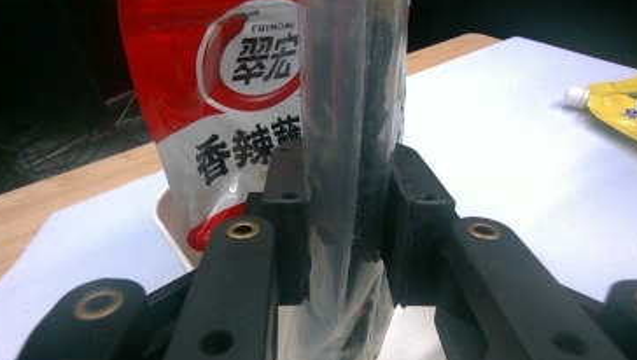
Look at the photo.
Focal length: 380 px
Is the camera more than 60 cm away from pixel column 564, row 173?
Nope.
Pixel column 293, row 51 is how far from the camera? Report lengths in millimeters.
230 mm.
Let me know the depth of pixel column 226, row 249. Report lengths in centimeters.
7.1 cm.
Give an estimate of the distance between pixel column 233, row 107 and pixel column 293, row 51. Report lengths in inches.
2.0 in.
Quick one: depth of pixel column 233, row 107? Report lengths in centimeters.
21.7 cm.
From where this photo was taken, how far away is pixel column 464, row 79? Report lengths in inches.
20.7 in.
